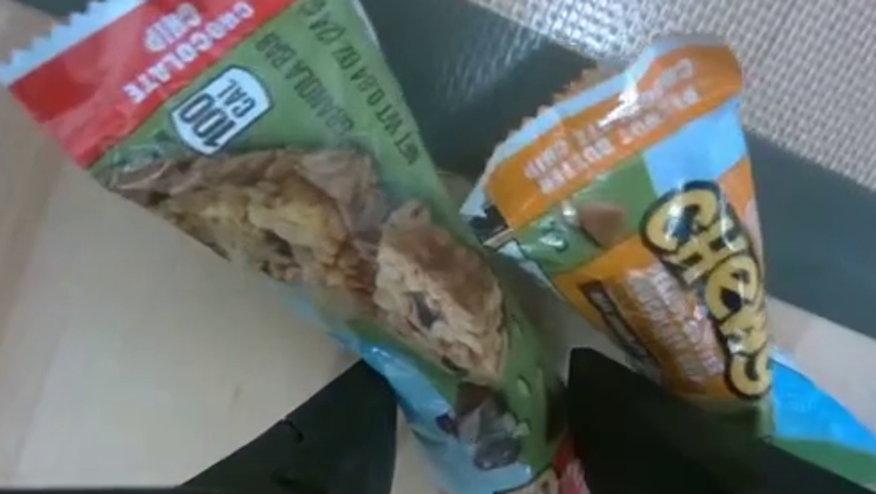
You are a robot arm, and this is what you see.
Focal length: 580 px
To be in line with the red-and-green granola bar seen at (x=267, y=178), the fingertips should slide 3.1 centimetres left.
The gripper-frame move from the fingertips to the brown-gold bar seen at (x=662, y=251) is 1.9 centimetres right, 3.2 centimetres up and 2.6 centimetres back.
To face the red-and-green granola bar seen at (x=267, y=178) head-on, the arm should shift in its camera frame up.
